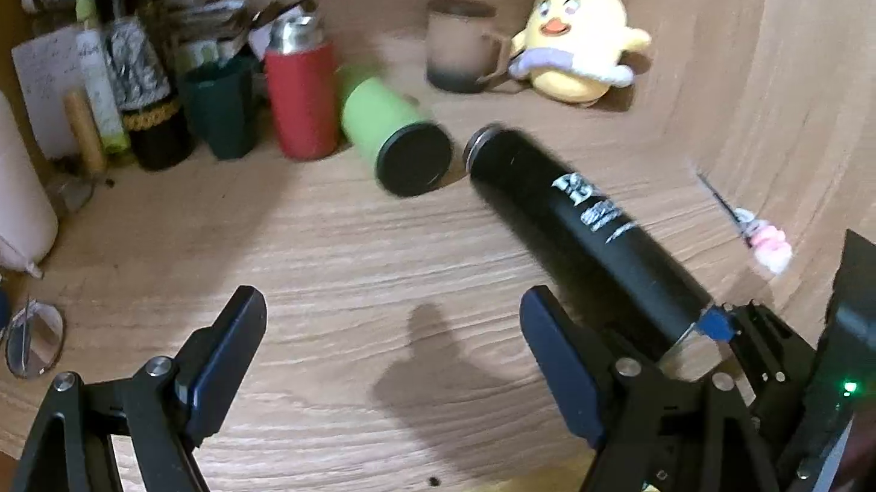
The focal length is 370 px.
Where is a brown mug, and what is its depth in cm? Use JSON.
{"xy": [462, 38], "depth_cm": 41.8}
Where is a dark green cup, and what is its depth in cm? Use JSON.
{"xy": [217, 92], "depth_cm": 28.7}
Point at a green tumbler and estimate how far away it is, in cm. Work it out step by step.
Pixel: (409, 152)
Endpoints: (363, 156), (407, 102)
Span in pixels = √((407 − 363)² + (156 − 102)²) = 70 px
Real span ≈ 5.6 cm
Distance from the camera = focal length × real span ÷ span in pixels = 370 × 5.6 ÷ 70 = 29.6 cm
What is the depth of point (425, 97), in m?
0.46
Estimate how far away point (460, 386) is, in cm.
17.1
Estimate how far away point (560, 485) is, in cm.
12.1
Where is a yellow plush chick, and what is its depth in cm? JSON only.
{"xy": [576, 35], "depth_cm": 38.6}
